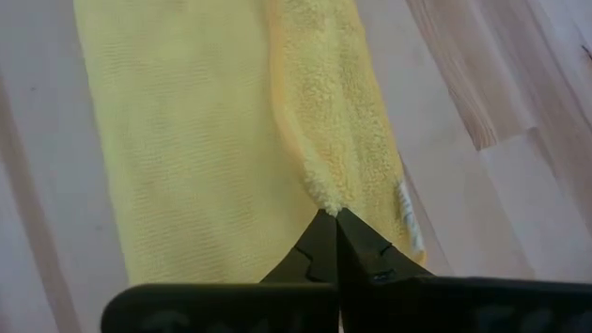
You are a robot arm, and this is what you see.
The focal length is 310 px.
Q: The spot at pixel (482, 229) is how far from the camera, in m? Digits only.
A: 0.16
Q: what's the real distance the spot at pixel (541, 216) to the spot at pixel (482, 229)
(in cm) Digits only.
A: 4
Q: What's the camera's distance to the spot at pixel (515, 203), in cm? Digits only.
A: 17
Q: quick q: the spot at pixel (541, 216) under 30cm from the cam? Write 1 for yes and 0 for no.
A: 1
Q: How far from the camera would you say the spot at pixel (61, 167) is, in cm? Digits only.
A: 14
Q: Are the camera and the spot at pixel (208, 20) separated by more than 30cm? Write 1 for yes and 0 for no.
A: 0
